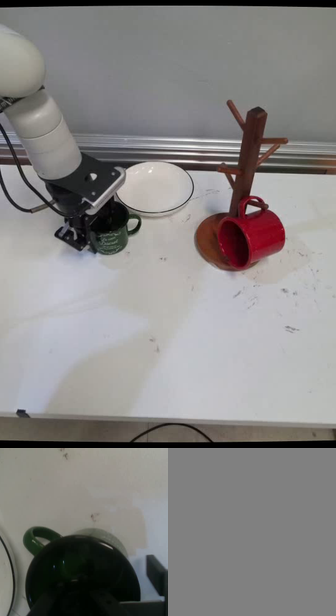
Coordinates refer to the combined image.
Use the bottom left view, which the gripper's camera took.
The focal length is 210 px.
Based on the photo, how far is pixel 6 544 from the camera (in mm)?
248

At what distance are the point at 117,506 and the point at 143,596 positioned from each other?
0.108 m

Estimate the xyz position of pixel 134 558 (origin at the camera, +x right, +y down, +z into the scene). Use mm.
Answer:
(56, 30, 238)

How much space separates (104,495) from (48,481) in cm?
6.5

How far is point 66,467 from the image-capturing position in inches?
9.05

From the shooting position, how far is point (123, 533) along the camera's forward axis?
23.5 cm

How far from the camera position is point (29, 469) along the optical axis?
0.774ft

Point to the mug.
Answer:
[82, 570]

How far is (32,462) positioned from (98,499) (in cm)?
8.3

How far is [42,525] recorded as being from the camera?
0.801 feet

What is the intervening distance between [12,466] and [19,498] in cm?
3.6

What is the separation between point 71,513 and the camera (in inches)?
9.38

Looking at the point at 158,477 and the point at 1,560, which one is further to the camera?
the point at 1,560

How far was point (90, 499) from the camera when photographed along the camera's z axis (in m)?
0.233

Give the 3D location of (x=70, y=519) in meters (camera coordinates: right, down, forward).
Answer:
(-0.015, -0.015, 0.240)

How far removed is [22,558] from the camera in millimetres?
255
